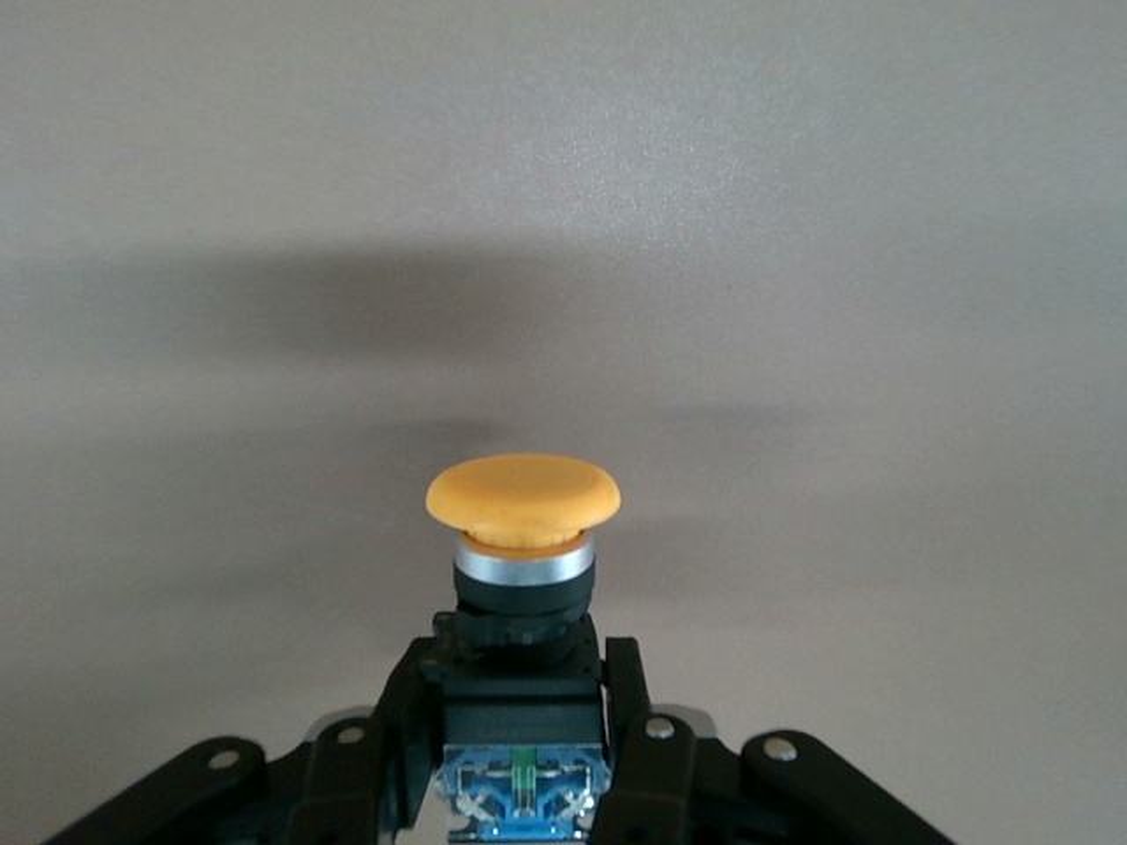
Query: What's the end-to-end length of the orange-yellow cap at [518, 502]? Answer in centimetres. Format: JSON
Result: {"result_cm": 3.7}
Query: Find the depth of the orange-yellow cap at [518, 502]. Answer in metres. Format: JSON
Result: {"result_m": 0.127}
